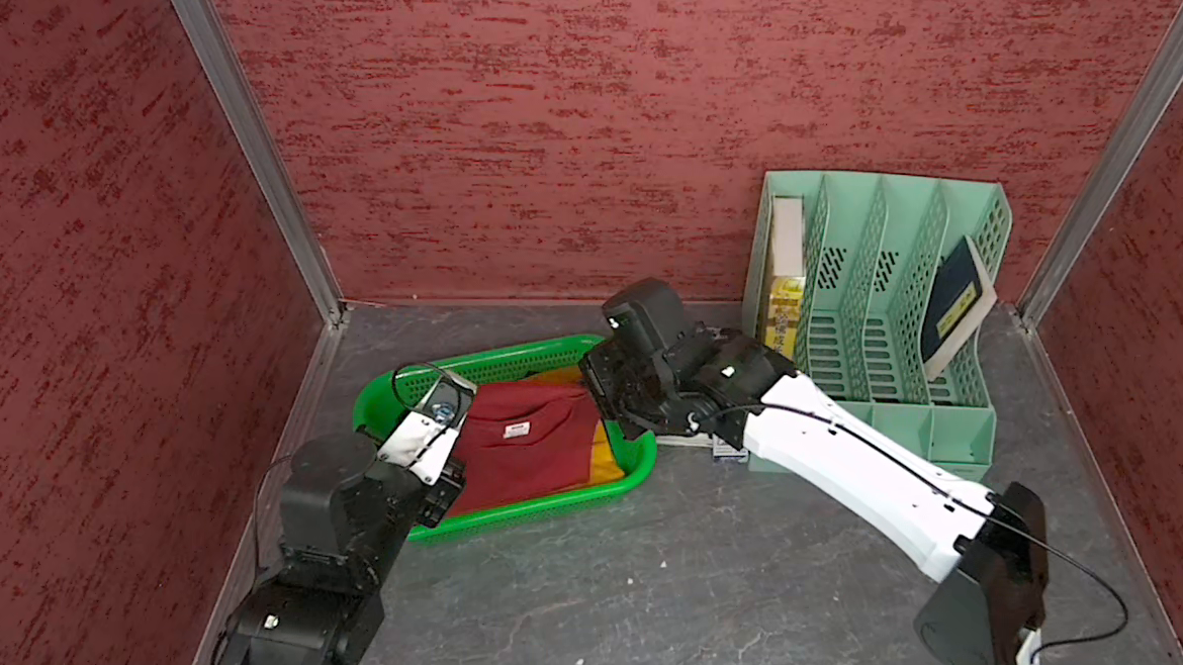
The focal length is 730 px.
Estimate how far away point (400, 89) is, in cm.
96.7
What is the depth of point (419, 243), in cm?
117.7
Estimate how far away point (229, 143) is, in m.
0.98
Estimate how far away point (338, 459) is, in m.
0.51
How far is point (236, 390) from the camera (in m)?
1.00
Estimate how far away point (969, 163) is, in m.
1.06
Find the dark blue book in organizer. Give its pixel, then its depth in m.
(961, 294), 1.047 m
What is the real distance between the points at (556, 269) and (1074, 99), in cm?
79.0
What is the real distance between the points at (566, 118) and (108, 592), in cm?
76.6
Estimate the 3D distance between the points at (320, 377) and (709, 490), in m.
0.65
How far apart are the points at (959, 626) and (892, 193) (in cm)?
69.7
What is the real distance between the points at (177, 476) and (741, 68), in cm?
85.6
